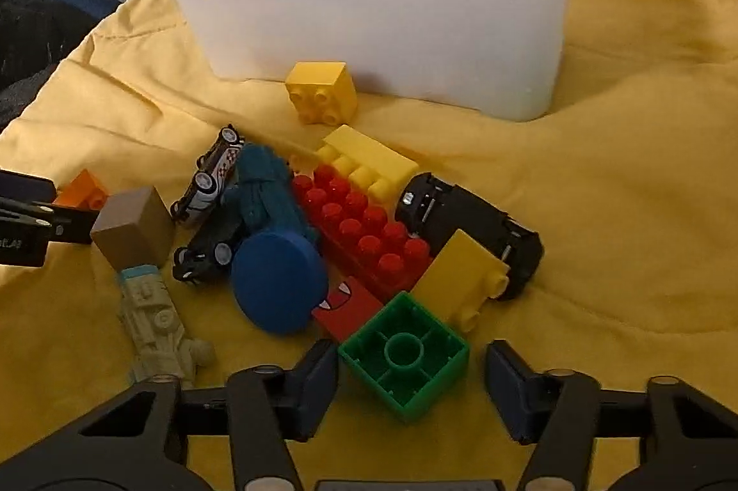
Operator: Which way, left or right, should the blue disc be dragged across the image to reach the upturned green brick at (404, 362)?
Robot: Right.
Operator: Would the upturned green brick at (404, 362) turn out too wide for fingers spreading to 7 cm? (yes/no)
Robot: No.
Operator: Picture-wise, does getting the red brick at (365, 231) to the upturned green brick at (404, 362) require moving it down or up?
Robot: Down.
